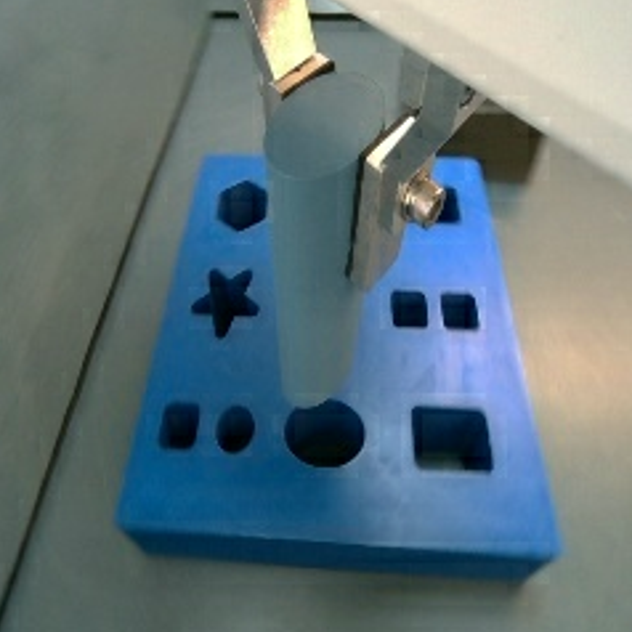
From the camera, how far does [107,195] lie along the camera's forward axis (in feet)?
1.179

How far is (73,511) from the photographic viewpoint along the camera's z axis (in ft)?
0.873

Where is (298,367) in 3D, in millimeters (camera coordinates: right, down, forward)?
(-7, 15, 167)

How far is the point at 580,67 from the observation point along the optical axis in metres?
0.061

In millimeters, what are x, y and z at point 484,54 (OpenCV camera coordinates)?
(28, -33, 69)

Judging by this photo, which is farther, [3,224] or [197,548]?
[3,224]

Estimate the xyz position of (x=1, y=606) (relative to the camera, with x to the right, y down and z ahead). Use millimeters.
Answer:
(-185, 128, 240)

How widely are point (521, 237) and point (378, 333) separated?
0.183 m

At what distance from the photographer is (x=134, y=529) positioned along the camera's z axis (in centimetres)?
21.6

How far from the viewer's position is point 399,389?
0.810 feet

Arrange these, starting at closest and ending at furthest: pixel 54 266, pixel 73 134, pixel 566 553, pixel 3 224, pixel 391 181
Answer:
pixel 391 181 < pixel 566 553 < pixel 3 224 < pixel 54 266 < pixel 73 134

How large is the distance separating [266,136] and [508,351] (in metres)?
0.200

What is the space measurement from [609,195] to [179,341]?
0.394m

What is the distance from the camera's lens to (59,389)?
0.942 ft

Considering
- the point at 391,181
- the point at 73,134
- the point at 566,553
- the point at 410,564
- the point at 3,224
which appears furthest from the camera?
the point at 73,134

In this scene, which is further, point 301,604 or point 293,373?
point 301,604

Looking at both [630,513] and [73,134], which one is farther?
[73,134]

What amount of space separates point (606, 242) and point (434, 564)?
27.5 centimetres

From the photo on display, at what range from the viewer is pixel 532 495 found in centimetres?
21.8

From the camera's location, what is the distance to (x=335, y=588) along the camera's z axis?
24.4cm

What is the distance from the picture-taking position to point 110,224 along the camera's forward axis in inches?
14.01

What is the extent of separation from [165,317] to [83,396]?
90 millimetres

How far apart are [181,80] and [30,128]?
0.720 feet
